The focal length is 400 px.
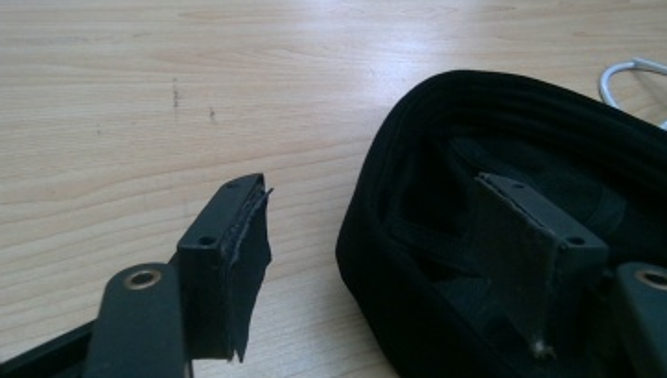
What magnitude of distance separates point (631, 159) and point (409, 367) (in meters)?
0.178

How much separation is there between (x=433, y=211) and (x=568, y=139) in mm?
94

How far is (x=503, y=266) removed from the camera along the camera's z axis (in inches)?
3.46

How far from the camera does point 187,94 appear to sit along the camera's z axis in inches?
9.87

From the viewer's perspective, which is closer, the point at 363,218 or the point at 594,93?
the point at 363,218

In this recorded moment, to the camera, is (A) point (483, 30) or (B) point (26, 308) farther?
(A) point (483, 30)

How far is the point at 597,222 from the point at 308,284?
6.39 inches

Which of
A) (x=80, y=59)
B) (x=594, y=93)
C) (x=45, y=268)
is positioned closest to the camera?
(x=45, y=268)

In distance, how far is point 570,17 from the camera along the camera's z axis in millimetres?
413

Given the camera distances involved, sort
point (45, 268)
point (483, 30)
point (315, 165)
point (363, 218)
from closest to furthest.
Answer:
point (363, 218) → point (45, 268) → point (315, 165) → point (483, 30)

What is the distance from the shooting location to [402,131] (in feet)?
0.653

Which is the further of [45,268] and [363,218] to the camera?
[45,268]

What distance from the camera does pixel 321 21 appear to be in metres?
0.333

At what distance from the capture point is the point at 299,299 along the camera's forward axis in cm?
17.9

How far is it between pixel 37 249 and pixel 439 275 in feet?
0.598

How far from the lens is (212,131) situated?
23.5 cm

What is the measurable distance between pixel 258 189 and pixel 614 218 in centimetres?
21.4

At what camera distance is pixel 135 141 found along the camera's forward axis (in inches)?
8.69

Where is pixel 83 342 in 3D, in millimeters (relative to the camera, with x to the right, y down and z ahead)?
(-39, 24, 62)

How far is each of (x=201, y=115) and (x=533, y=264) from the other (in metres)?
0.211

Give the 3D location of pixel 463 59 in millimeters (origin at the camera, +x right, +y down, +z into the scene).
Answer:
(107, -106, 328)

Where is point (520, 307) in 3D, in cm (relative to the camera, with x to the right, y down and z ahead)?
(3.8, 2.4, 8.2)

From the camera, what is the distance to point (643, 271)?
65 mm
